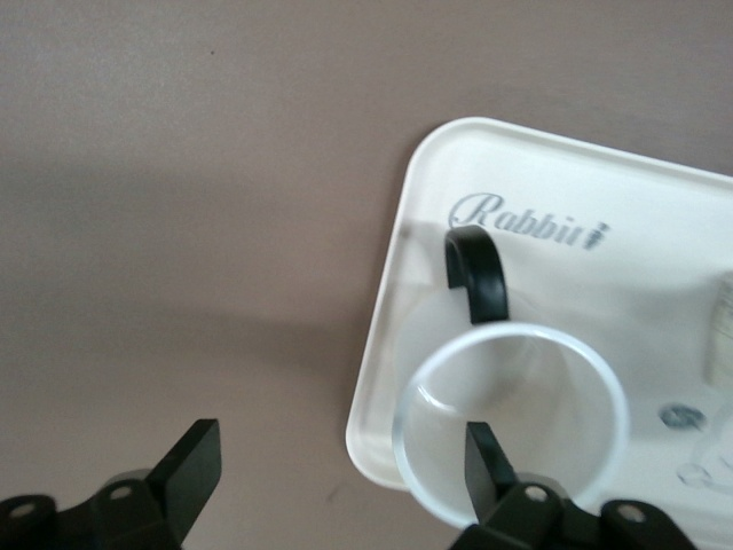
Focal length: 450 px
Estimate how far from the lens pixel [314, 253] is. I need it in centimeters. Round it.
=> Pixel [314, 253] has a depth from the camera of 25 cm.
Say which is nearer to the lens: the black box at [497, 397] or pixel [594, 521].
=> This image doesn't seem to have a black box in it.
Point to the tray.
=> [550, 173]
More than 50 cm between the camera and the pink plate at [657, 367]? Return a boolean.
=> This image doesn't seem to have a pink plate in it.
